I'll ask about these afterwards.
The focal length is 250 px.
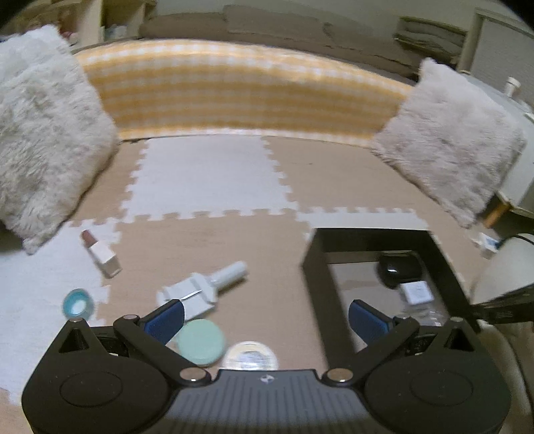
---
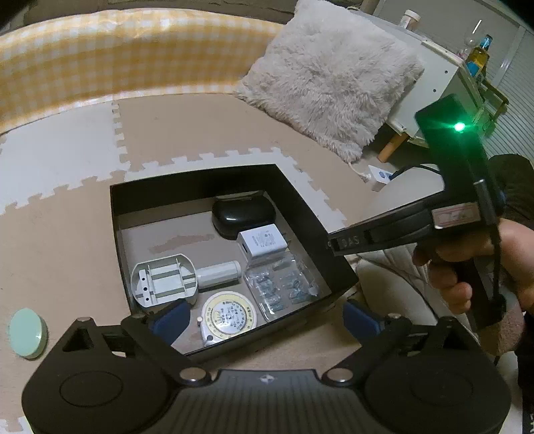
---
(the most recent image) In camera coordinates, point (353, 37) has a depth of 38 centimetres.
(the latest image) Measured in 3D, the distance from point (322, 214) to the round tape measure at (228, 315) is 23 centimetres.
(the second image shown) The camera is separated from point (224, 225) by 28 centimetres.
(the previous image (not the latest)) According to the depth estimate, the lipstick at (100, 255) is 26 centimetres from the camera.
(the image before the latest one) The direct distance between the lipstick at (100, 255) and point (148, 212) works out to 12 centimetres.
